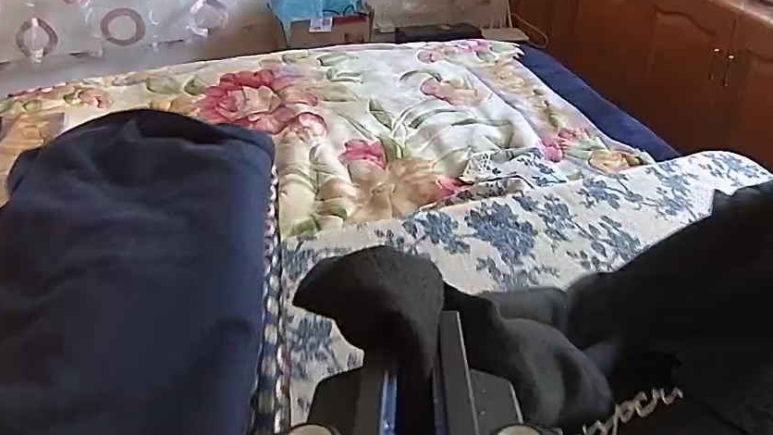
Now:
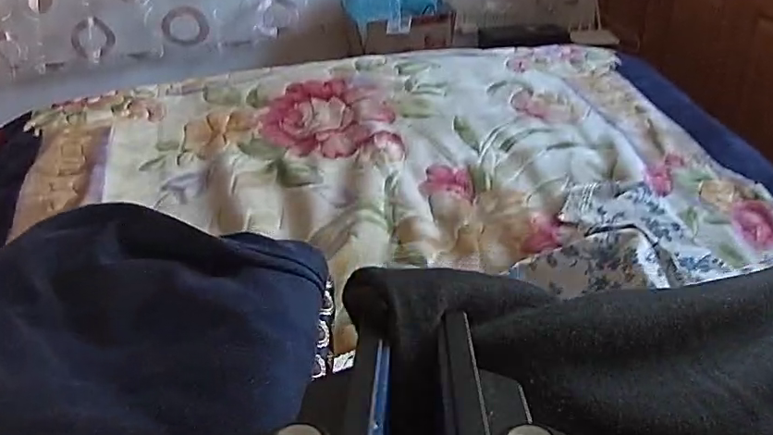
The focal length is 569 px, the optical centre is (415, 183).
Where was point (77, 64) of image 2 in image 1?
[21, 63]
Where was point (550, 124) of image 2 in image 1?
[455, 105]
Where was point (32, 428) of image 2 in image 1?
[94, 223]
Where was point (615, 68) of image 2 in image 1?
[517, 59]
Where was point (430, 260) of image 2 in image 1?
[353, 215]
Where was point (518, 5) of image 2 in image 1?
[433, 5]
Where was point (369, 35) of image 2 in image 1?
[293, 33]
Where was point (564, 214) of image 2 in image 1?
[465, 176]
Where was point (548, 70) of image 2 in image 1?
[456, 61]
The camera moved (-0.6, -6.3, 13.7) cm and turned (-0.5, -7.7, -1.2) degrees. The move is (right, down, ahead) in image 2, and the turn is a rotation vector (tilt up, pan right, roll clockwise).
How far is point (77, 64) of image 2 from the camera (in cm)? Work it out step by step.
In image 1: (21, 63)
Lens distortion: too large to triangulate
Estimated depth ≈ 166.2 cm
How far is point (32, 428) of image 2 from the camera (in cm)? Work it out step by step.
In image 1: (94, 223)
Lens distortion: too large to triangulate
Estimated depth ≈ 13.8 cm
